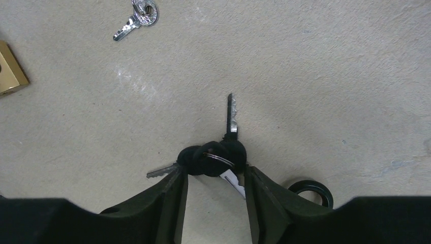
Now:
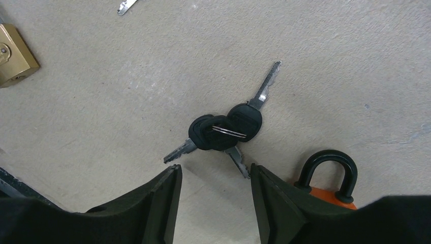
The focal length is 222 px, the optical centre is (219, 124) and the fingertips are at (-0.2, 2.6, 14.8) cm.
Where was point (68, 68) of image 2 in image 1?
[59, 87]
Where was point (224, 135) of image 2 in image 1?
[215, 161]
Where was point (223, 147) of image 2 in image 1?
[212, 173]
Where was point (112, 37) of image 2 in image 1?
[106, 61]
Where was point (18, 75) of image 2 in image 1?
[6, 91]
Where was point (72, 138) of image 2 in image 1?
[58, 154]
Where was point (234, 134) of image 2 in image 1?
[224, 160]
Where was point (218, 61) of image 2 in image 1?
[208, 92]
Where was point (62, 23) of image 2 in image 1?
[56, 43]
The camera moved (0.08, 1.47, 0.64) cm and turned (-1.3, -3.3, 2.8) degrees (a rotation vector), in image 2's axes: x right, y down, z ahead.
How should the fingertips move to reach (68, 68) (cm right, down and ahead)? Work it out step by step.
Match in image 1: (59, 87)
Lens distortion: small
Corrected for the turn = (59, 87) rotated by (1.3, 3.3, -2.8) degrees = (76, 91)
Disparity in y = 91 - 68 = 23 px
Pixels from centre = 91 - 124 = -33 px
Depth = (focal length * move down - pixels from centre * move ahead) / disparity = (222 * 1.47 - (-33) * 0.64) / 23 = (326.34 - (-21.12)) / 23 = 347.46 / 23 = 15.1 cm
Right of the camera: about -10.4 cm
Down from the camera: about -3.9 cm
Offset = (right, down, depth) - fingertips = (-10.4, -3.9, 15.1) - (-0.2, 2.6, 14.8) = (-10.2, -6.5, 0.3) cm
Is that point where the fingertips would close? no
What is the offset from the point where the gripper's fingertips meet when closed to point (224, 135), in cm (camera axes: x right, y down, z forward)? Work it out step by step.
Match in image 1: (215, 161)
Lens distortion: small
Corrected for the turn = (215, 161) rotated by (1.3, 3.3, -2.8) degrees = (229, 156)
Disparity in y = 156 - 135 = 21 px
Pixels from centre = 156 - 124 = 32 px
Depth = (focal length * move down - pixels from centre * move ahead) / disparity = (222 * 1.47 - 32 * 0.64) / 21 = (326.34 - 20.48) / 21 = 305.86 / 21 = 14.6 cm
Right of the camera = (x - centre x) * depth / focal length = (224 - 219) * 14.6 / 222 = 0.3 cm
Down from the camera = (y - centre y) * depth / focal length = (135 - 124) * 14.6 / 222 = 0.7 cm
Offset = (right, down, depth) - fingertips = (0.3, 0.7, 14.6) - (-0.2, 2.6, 14.8) = (0.5, -1.9, -0.2) cm
Is that point where the fingertips would close? maybe
